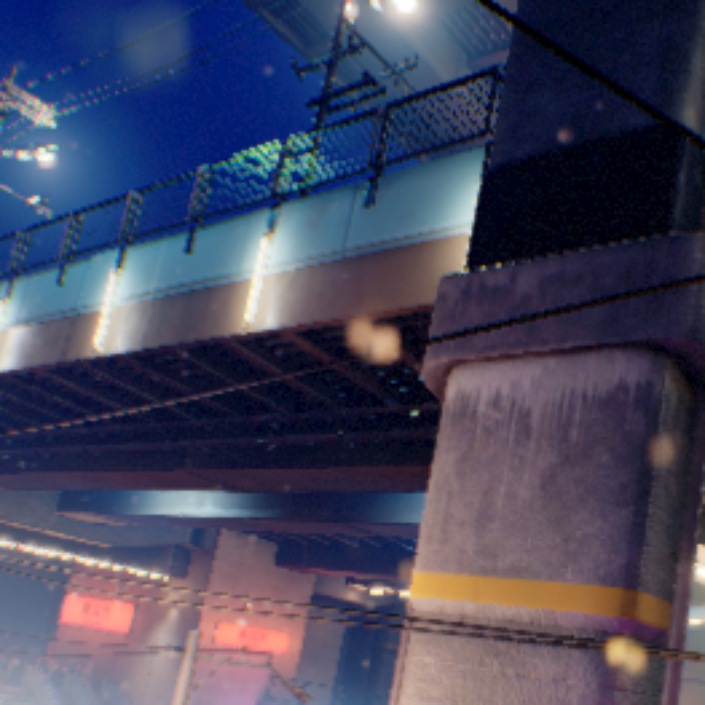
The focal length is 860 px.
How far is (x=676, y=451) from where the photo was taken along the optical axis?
374 inches

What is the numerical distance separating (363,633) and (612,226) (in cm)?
4496

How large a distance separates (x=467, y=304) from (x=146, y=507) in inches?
960

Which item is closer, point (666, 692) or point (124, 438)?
point (666, 692)

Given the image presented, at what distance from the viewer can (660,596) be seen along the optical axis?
8.95 m

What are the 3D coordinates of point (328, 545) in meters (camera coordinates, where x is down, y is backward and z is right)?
(9.61, -42.19, -1.11)

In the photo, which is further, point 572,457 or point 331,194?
point 331,194

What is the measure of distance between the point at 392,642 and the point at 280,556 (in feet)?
37.2

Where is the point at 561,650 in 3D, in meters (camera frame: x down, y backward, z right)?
(3.28, -8.85, 2.28)

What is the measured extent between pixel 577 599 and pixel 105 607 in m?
42.1

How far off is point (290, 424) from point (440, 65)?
626 inches

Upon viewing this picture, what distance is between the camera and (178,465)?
22969 mm

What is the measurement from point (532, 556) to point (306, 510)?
18190 millimetres

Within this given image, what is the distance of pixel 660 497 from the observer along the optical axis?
9115 millimetres

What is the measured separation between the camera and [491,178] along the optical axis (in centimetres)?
1250

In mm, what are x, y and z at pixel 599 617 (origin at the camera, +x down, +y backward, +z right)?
(2860, -8665, 2650)

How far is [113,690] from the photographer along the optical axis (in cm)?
4294

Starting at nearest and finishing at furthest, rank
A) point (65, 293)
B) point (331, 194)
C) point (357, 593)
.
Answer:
1. point (331, 194)
2. point (65, 293)
3. point (357, 593)

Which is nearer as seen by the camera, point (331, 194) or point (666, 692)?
point (666, 692)

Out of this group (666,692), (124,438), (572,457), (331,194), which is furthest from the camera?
(124,438)

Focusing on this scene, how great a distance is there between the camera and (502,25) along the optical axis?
3017 centimetres

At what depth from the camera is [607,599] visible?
28.5ft

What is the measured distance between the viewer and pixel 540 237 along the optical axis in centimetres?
1141
